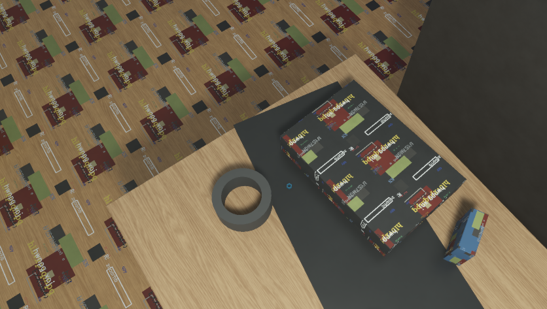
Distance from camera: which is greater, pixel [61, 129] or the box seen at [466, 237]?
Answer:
pixel [61, 129]
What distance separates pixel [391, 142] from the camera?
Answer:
87.3 cm
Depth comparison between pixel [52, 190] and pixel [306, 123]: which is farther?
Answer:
pixel [52, 190]
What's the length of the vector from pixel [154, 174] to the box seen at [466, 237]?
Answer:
131.2 cm
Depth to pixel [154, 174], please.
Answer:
180.7 cm
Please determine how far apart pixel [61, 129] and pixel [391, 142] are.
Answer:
152.8 cm
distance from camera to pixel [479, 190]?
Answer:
88.8 cm
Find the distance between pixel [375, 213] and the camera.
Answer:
81.4 cm
